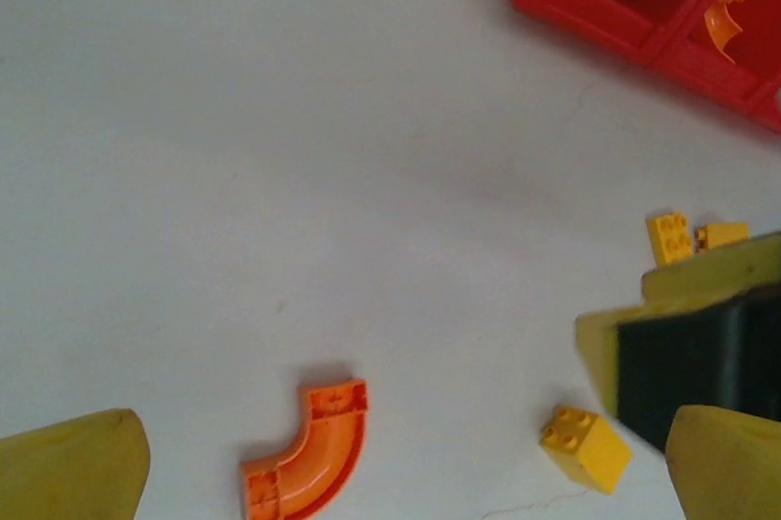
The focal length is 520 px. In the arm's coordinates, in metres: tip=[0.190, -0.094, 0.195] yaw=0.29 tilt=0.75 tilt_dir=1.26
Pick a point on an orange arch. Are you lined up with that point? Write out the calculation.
Orange arch: at (288, 486)
Where the gripper would land if it went straight down: (231, 361)
Error right in the picture ≈ 0.026 m
Error up in the picture ≈ -0.059 m
Picture right, in the arm's axes = (cos(yaw), sin(yaw)) = (cos(0.29), sin(0.29)) = (0.958, 0.286)
Picture up, in the arm's axes = (-sin(yaw), cos(yaw)) = (-0.286, 0.958)
Move = error right × picture right + error up × picture up = 0.026 × (0.958, 0.286) + (-0.059) × (-0.286, 0.958) = (0.042, -0.049) m
Target = tip + move = (0.190, -0.094) + (0.042, -0.049) = (0.232, -0.143) m
Distance to move = √(0.042² + (-0.049)²) = 0.065 m
Lined up (within 0.02 m)? 0.065 ≥ 0.02, so no
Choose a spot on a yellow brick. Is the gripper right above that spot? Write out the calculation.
Yellow brick: at (578, 439)
Where the gripper would land if it went straight down: (231, 361)
Error right in the picture ≈ 0.196 m
Error up in the picture ≈ -0.052 m
Picture right, in the arm's axes = (cos(yaw), sin(yaw)) = (cos(0.29), sin(0.29)) = (0.958, 0.286)
Picture up, in the arm's axes = (-sin(yaw), cos(yaw)) = (-0.286, 0.958)
Move = error right × picture right + error up × picture up = 0.196 × (0.958, 0.286) + (-0.052) × (-0.286, 0.958) = (0.203, 0.006) m
Target = tip + move = (0.190, -0.094) + (0.203, 0.006) = (0.393, -0.088) m
Distance to move = √(0.203² + 0.006²) = 0.203 m
Lined up (within 0.02 m)? 0.203 ≥ 0.02, so no
